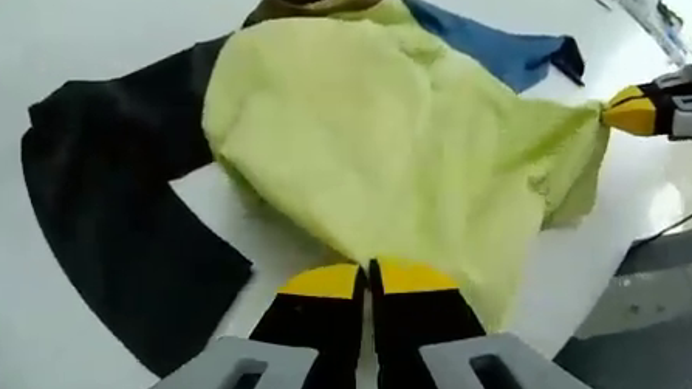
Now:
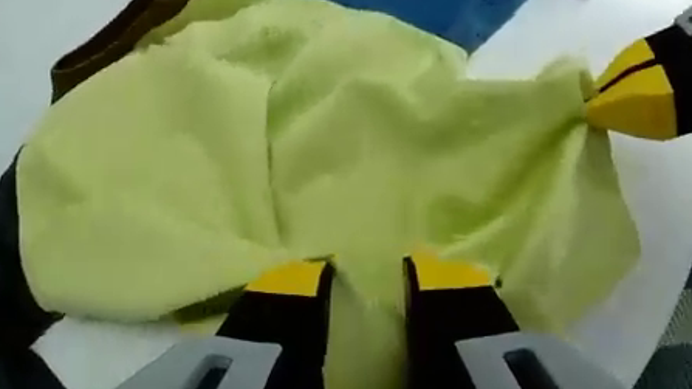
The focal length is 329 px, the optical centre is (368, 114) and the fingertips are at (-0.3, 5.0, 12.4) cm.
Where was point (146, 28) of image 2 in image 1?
[340, 9]
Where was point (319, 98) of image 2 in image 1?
[449, 89]
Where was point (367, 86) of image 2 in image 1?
[475, 90]
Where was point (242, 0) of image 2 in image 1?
[398, 19]
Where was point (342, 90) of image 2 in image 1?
[465, 88]
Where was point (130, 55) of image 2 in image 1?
[327, 19]
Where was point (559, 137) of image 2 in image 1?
[583, 124]
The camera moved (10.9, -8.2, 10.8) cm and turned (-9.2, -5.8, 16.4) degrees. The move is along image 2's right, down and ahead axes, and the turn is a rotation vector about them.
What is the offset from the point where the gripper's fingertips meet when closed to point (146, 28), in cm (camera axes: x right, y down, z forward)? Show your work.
In image 1: (340, 9)
Lens distortion: too large to triangulate
Depth by eye ≈ 16.7 cm
Right of the camera ≈ -13.9 cm
Down from the camera ≈ -5.4 cm
From the fingertips = (right, down, depth) − fingertips = (-13.9, -5.4, 16.7) − (-0.3, 5.0, 12.4) = (-13.6, -10.4, 4.3) cm
Between the fingers? no
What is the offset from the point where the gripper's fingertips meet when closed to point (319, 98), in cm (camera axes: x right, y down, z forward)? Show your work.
In image 1: (449, 89)
Lens distortion: small
Corrected for the turn = (449, 89) rotated by (9.2, 5.8, -16.4) degrees = (469, 5)
Disparity in x = 469 − 319 = 150 px
Pixels from centre = 469 − 368 = 101 px
Depth = (focal length × move right − pixels from centre × move ahead) ÷ disparity = (329 × 10.9 − 101 × 10.8) ÷ 150 = (3586.1 − 1090.8) ÷ 150 = 2495.3 ÷ 150 = 16.6 cm
Right of the camera = (x − centre x) × depth ÷ focal length = (319 − 368) × 16.6 ÷ 329 = -2.5 cm
Down from the camera = (y − centre y) × depth ÷ focal length = (98 − 114) × 16.6 ÷ 329 = -0.8 cm
From the fingertips = (right, down, depth) − fingertips = (-2.5, -0.8, 16.6) − (-0.3, 5.0, 12.4) = (-2.2, -5.8, 4.2) cm
Between the fingers? no
